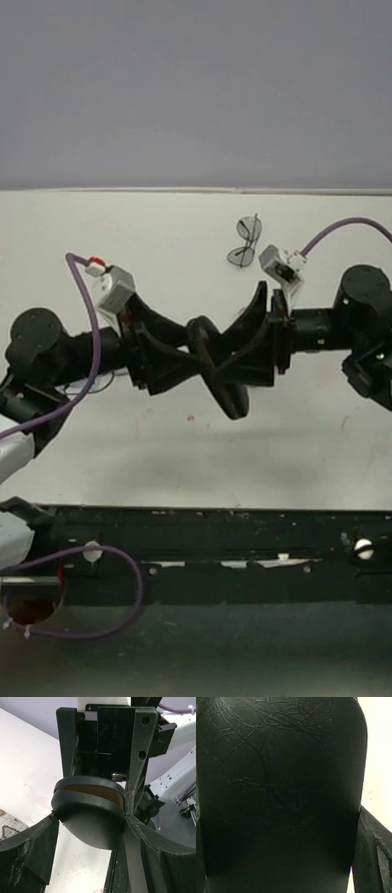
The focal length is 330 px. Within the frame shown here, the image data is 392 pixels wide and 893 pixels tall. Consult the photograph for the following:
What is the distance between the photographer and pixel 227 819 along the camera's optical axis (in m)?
0.113

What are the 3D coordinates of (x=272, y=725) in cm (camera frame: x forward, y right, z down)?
(10.2, -0.7, -2.1)

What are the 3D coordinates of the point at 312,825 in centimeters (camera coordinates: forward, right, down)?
(11.3, 0.6, 1.0)

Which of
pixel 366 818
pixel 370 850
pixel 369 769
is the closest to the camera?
pixel 370 850

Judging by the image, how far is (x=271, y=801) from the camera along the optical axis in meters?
0.108

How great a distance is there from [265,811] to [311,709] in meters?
0.036

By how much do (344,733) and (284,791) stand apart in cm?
2.7

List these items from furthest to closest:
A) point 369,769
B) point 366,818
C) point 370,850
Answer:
point 369,769 > point 366,818 > point 370,850

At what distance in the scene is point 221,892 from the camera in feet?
0.413

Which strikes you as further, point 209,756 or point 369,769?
point 369,769

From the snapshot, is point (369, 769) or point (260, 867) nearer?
point (260, 867)

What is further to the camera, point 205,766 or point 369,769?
point 369,769

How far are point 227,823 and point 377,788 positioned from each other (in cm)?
36.5

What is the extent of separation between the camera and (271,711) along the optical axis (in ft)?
0.332

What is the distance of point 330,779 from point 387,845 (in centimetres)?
2.8

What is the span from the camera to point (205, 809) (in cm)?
11.5

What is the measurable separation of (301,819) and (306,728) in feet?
0.098

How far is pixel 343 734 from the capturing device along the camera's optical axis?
10.7cm

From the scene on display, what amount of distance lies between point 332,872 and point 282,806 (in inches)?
1.32

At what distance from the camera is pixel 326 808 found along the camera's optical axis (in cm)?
11.3

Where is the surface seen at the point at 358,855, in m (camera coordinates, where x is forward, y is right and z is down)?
(0.117, 0.022, 0.021)

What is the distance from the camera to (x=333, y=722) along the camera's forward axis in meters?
0.105

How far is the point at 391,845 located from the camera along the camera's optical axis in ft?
0.318
